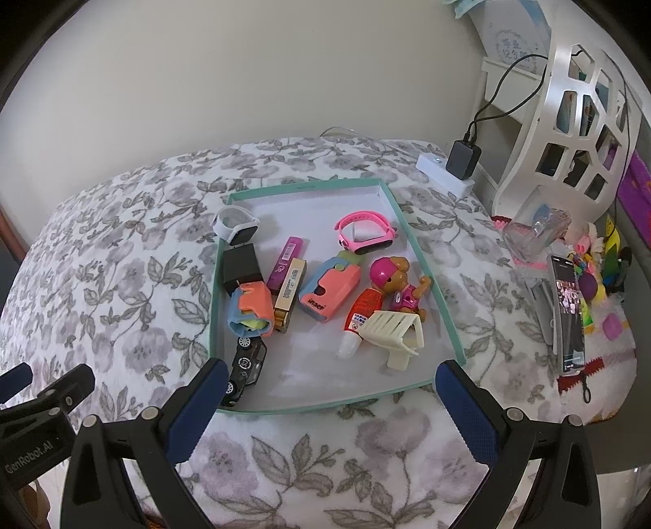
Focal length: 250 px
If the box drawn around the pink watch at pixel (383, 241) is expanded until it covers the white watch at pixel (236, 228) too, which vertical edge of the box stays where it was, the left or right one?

Right.

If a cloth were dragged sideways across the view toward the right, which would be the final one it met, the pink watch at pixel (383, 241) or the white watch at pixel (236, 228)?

The pink watch.

